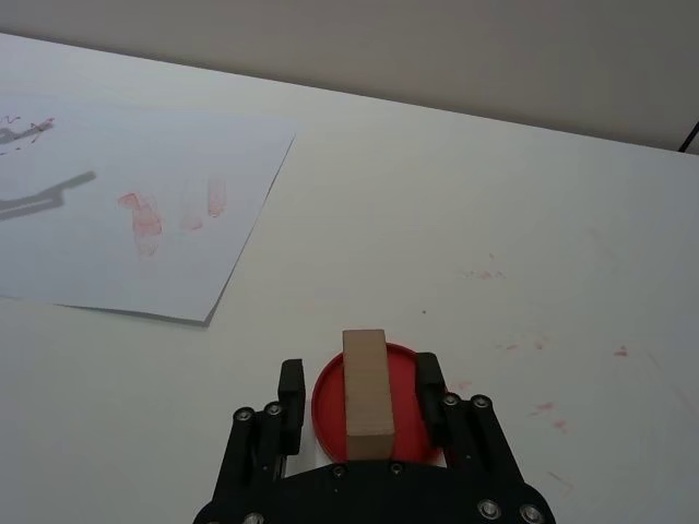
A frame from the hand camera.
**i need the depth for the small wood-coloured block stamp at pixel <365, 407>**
15.2cm

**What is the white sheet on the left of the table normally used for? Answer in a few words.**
Writing, drawing or printing on.

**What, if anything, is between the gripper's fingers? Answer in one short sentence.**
A wooden block and a round red object are between the gripper's fingers.

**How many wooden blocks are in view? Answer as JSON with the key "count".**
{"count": 1}

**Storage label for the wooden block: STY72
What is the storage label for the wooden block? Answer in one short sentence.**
The storage label for the wooden block is STY72.

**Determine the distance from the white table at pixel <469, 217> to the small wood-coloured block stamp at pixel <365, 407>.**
18.2cm

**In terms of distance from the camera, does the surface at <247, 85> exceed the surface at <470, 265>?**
yep

